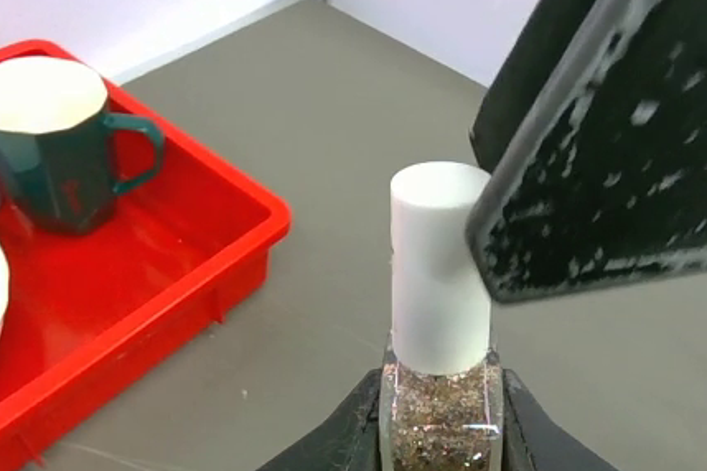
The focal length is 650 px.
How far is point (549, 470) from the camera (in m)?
0.090
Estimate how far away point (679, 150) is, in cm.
6.3
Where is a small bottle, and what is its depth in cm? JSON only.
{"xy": [442, 376], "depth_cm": 10.3}
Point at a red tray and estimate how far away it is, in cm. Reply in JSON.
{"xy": [106, 302], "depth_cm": 47.4}
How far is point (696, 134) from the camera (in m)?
0.062
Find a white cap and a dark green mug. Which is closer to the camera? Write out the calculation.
White cap: pixel (442, 305), depth ≈ 9.4 cm
Dark green mug: pixel (43, 121), depth ≈ 41.7 cm
Depths: 9.4 < 41.7
Answer: white cap
